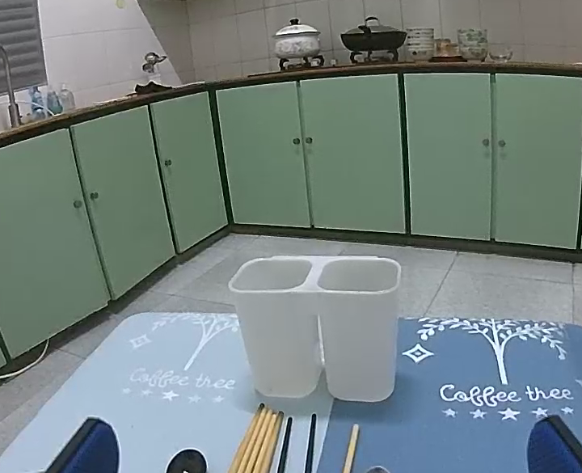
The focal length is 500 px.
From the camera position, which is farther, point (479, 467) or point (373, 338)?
point (373, 338)

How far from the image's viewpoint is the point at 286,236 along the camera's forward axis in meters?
2.444

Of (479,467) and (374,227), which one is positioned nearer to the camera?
(479,467)

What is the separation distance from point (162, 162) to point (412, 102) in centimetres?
107.8

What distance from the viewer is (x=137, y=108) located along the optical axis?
1931mm

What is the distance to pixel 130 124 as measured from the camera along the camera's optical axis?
6.250 ft

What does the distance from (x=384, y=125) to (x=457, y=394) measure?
5.531 feet

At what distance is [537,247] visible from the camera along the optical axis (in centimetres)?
184.4

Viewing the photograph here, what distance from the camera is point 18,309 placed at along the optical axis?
4.933 ft

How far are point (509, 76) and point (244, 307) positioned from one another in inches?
64.58

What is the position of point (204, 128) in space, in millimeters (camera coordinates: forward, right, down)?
(2328, -419, -524)

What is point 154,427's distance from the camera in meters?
0.449

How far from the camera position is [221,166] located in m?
2.465

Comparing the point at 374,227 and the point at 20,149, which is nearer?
the point at 20,149

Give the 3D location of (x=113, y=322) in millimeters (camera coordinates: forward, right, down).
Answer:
(1794, -683, 315)

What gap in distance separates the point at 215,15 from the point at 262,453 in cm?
287.6

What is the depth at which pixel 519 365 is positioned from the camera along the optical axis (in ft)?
1.527

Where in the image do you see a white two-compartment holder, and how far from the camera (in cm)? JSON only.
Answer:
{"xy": [318, 335], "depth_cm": 45.5}
